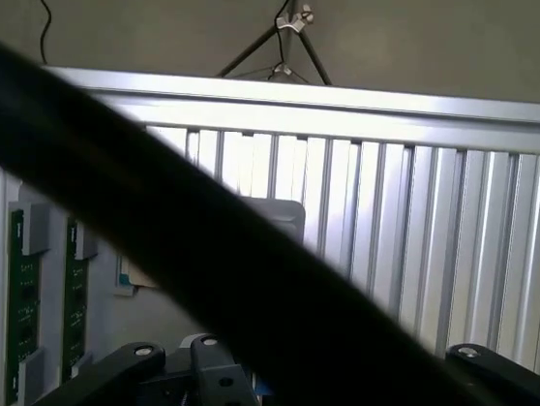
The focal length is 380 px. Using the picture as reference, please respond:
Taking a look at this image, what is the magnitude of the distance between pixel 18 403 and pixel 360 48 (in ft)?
3.837

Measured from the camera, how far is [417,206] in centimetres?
28.8

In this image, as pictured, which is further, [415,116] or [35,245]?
[415,116]

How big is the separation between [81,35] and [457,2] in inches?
44.36

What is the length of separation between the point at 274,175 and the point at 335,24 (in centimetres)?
102.6

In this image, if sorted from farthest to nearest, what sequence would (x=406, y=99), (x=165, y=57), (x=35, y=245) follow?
1. (x=165, y=57)
2. (x=406, y=99)
3. (x=35, y=245)

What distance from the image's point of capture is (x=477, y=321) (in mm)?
292

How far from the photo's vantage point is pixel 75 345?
26.6cm

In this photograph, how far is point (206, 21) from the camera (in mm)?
1123

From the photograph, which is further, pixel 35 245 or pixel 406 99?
pixel 406 99

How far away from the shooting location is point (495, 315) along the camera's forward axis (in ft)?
0.959

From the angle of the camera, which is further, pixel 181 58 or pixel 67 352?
pixel 181 58

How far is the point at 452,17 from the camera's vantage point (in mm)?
1164

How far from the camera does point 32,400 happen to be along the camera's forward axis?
0.260 m

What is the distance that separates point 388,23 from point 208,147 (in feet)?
3.563

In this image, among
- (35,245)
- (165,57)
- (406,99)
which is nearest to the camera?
(35,245)

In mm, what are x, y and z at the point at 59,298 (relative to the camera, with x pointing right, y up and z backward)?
(-152, -69, -269)

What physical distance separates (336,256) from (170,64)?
1.004 meters

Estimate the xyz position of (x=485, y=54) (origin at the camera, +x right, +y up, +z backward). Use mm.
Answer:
(657, 452, -1166)

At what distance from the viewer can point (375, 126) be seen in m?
0.285

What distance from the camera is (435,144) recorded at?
0.286 m

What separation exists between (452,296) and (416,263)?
0.039m

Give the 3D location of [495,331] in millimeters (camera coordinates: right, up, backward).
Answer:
(177, -101, -293)
